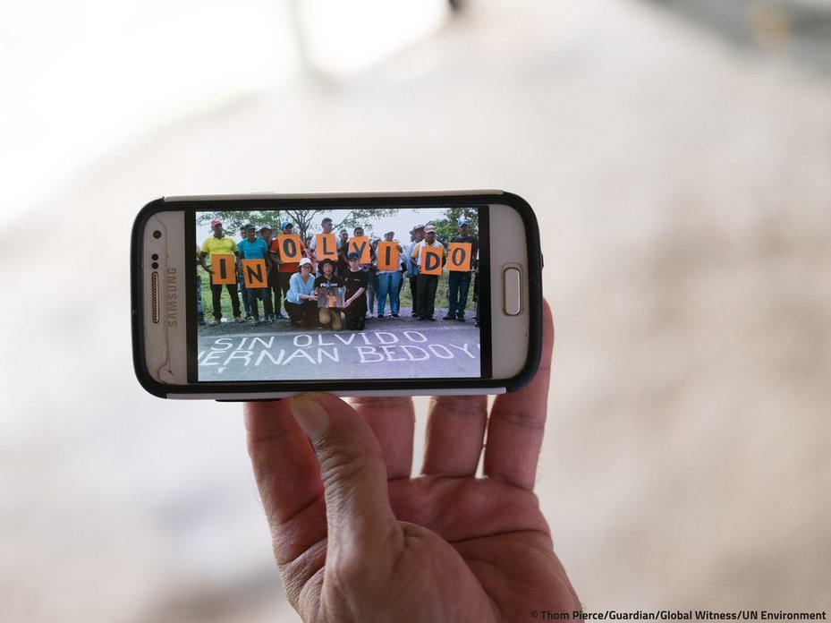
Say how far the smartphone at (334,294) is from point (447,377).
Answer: 46 mm or so.
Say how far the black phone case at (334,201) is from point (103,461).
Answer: 172 mm or so.
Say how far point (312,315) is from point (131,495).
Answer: 148 mm or so.
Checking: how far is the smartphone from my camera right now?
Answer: 291 mm or so.
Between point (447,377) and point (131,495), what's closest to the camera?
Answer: Looks like point (447,377).
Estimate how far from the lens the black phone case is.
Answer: Roughly 293 mm from the viewpoint.
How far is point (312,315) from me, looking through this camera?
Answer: About 291 mm.
